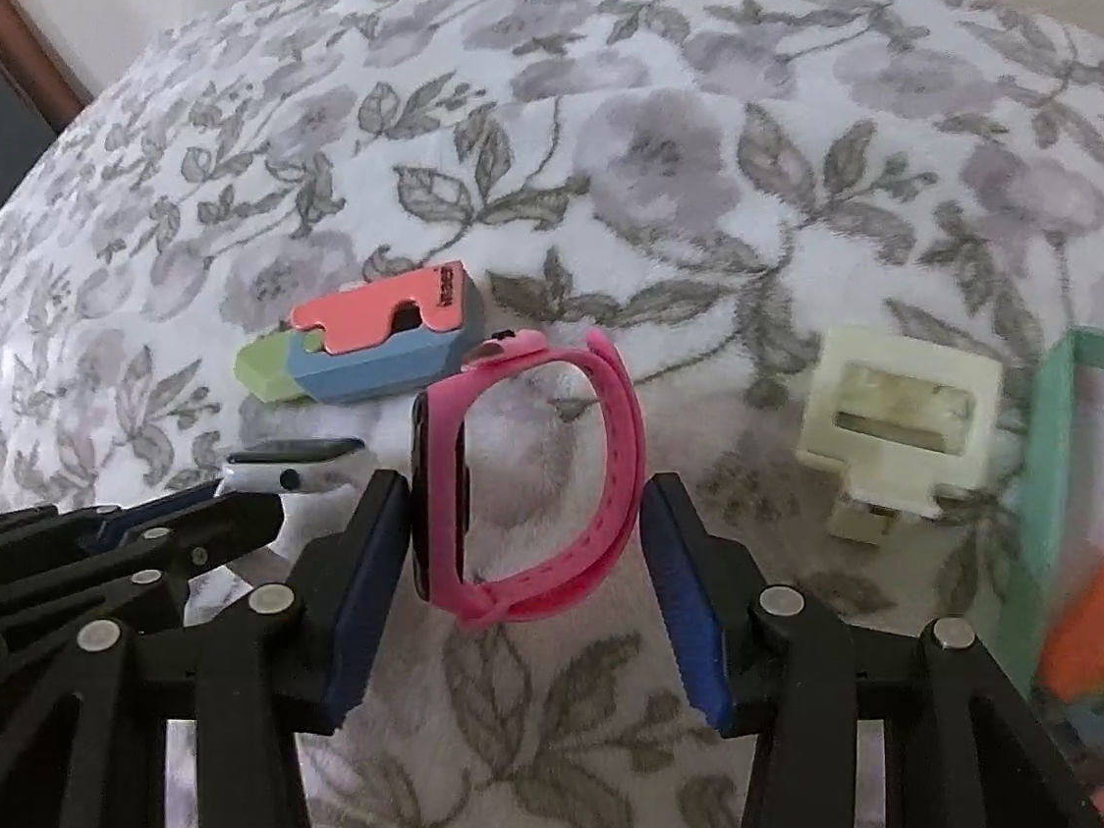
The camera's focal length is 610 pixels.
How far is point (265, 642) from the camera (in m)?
0.064
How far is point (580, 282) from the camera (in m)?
0.209
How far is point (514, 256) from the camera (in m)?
0.223
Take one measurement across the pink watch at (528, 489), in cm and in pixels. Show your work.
Real span ≈ 6.3 cm
Opposite edges: (525, 330), (532, 618)
Span in pixels = √((532 - 525)² + (618 - 330)²) = 288 px
